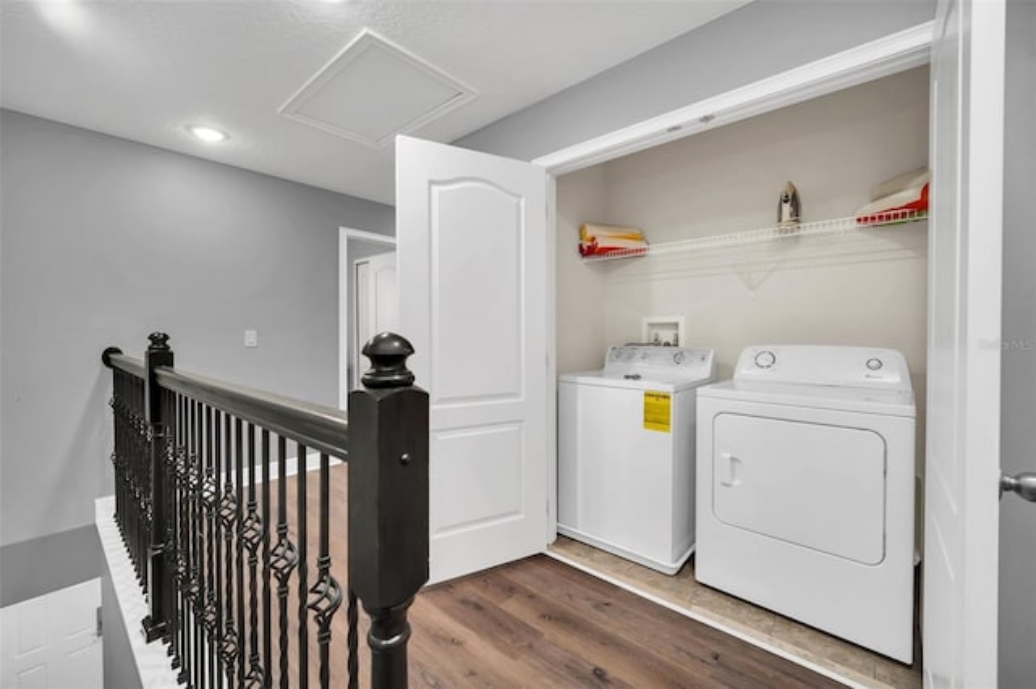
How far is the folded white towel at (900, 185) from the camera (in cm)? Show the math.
Edge pixels: (872, 191), (929, 174)
Physical size ≈ 25.4 cm
Size in pixels = √((929 − 872)² + (191 − 174)²) = 59 px
Focal length ≈ 460 px
Depth = focal length × physical size ÷ size in pixels = 460 × 25.4 ÷ 59 = 198.0 cm
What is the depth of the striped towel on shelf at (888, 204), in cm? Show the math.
Edge pixels: (855, 220), (929, 195)
Physical size ≈ 32.5 cm
Size in pixels = √((929 − 855)² + (220 − 195)²) = 78 px
Depth = focal length × physical size ÷ size in pixels = 460 × 32.5 ÷ 78 = 191.7 cm
